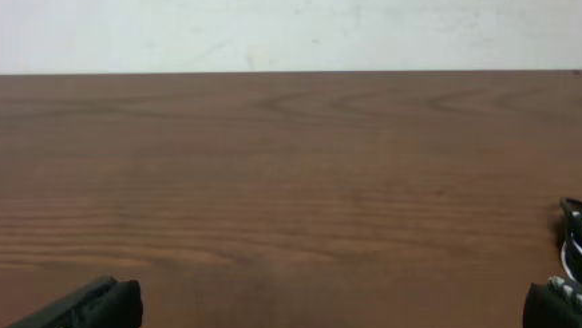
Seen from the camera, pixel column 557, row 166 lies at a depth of 40 cm.
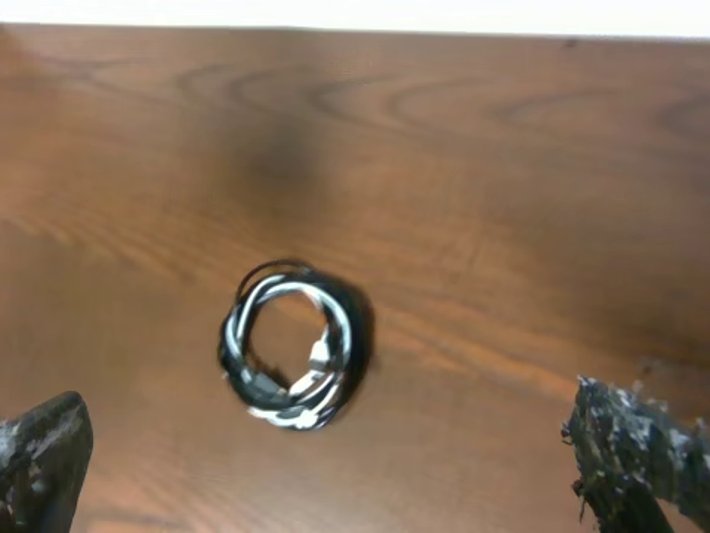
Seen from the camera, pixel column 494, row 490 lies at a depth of 32 cm.
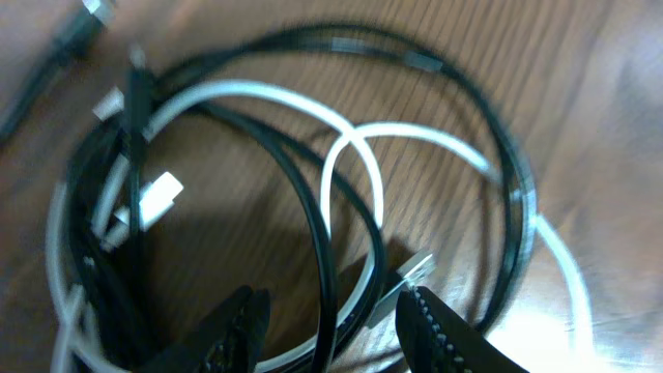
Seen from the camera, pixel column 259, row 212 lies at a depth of 13 cm.
